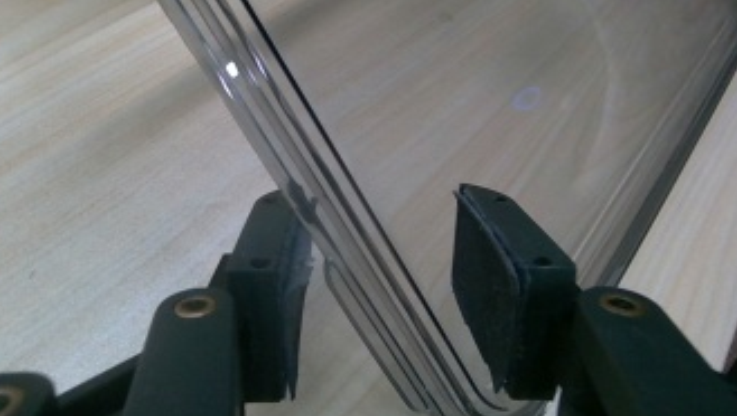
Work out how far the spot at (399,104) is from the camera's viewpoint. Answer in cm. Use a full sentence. In camera coordinates, the spot at (399,104) has a depth of 17.7 centimeters.
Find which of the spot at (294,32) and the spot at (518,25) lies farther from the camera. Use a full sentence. Comparing the spot at (294,32) with the spot at (518,25), the object at greater depth is the spot at (518,25).
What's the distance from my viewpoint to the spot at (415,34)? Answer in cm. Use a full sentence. In this image, the depth of the spot at (415,34) is roughly 19.6 centimeters.
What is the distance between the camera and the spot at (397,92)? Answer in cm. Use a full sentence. Measured from the camera, the spot at (397,92) is 18.0 centimeters away.
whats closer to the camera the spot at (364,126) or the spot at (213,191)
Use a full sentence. Checking the spot at (364,126) against the spot at (213,191), the one with less depth is the spot at (213,191).
